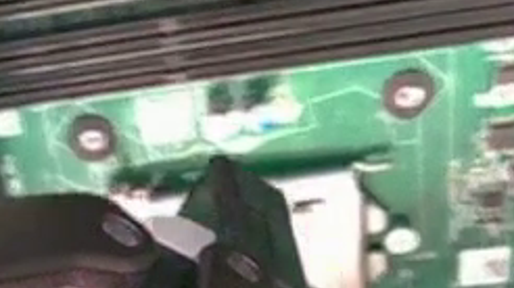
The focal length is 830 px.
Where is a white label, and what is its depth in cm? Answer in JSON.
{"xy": [483, 266], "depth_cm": 21.8}
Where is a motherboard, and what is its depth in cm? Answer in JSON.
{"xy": [441, 15], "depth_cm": 17.7}
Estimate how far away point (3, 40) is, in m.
0.185
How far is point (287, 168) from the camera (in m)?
0.205
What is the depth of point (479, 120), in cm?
19.6
